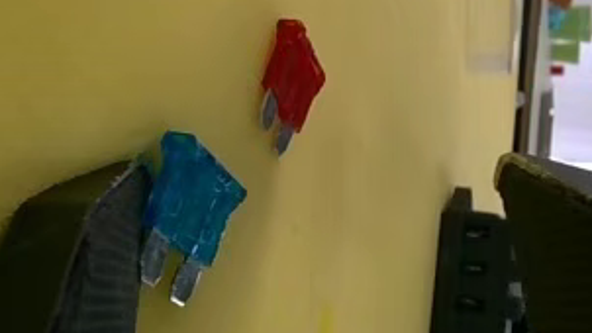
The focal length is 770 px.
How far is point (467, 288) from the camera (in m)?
0.297
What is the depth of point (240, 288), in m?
0.124
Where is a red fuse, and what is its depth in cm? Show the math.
Location: (293, 81)
Opposite edges: (276, 149), (305, 33)
Span in pixels = √((305 - 276)² + (149 - 33)²) = 120 px
Physical span ≈ 2.1 cm
Distance = focal length · physical span / span in pixels = 770 · 2.1 / 120 = 13.5 cm
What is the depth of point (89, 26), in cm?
8.4
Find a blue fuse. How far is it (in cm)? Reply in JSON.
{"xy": [193, 202], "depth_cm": 9.6}
